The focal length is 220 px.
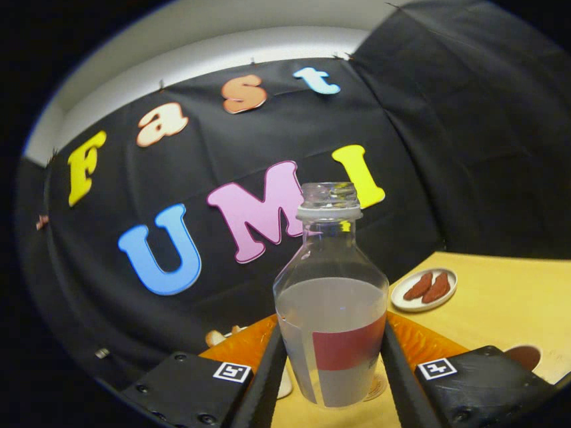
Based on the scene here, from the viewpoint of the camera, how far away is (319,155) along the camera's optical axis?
851 millimetres

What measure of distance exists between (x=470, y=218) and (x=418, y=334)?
106.0 cm

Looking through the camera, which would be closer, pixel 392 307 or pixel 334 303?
pixel 334 303

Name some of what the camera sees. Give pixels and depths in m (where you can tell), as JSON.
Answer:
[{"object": "cup", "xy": [523, 355]}, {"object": "wooden table", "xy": [516, 301]}, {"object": "small white plate", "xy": [423, 289], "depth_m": 0.471}, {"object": "bottle", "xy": [331, 309], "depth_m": 0.090}, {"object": "orange mat", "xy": [429, 341], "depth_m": 0.077}, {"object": "red label", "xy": [348, 349], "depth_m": 0.087}]

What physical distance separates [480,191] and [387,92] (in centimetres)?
79.4

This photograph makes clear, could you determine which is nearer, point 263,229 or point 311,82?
point 263,229

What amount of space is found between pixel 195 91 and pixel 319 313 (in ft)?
3.762

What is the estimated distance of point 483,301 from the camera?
30.1cm

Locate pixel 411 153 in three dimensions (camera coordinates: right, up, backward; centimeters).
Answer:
(62.3, 37.2, -93.9)

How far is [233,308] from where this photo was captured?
679 mm

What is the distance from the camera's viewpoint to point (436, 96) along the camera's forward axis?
0.720 metres

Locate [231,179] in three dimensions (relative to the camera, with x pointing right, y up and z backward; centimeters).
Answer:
(-20.1, 14.1, -77.1)

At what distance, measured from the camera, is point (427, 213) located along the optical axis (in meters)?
0.895

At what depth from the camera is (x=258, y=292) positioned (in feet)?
2.316

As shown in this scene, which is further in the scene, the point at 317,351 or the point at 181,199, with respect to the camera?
the point at 181,199

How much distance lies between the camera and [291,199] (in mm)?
790

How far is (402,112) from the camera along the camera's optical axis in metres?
0.925

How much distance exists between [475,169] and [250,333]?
3.565 feet
